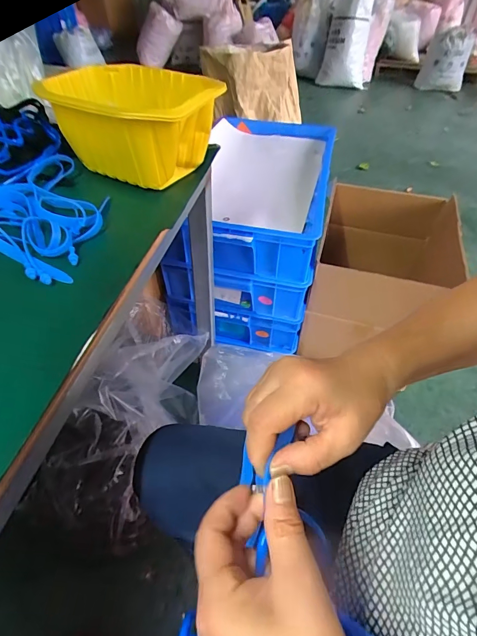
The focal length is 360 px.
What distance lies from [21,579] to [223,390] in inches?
23.21

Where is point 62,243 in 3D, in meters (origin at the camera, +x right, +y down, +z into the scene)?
(-0.203, -0.086, 0.414)

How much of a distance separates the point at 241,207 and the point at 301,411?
117.3 cm

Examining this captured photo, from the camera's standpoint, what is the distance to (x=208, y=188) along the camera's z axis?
681 mm

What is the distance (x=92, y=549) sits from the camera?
0.789 metres

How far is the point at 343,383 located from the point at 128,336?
86.2cm

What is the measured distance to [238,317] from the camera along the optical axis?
39.64 inches

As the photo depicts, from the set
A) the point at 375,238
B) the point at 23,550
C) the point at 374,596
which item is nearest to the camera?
the point at 374,596

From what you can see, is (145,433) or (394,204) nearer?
(145,433)

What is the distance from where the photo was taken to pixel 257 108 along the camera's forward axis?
4.692 feet

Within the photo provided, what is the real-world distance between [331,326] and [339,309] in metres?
0.062

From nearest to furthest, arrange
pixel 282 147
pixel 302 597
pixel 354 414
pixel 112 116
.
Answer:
pixel 302 597 → pixel 354 414 → pixel 112 116 → pixel 282 147

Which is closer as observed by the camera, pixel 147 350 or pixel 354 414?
pixel 354 414

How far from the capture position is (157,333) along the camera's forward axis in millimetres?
1030

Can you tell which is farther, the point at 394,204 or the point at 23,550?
the point at 394,204

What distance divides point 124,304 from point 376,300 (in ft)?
2.384

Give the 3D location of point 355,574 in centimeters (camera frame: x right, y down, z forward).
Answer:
(9.4, 20.6, 28.8)

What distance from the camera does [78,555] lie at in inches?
31.02

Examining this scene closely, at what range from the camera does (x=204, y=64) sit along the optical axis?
4.543 ft

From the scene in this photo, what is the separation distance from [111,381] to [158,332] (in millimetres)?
243

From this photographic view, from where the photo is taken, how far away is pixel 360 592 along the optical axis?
0.895 feet

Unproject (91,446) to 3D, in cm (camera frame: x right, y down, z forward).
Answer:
(-34.3, 30.1, 84.0)

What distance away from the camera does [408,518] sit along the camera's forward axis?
10.25 inches
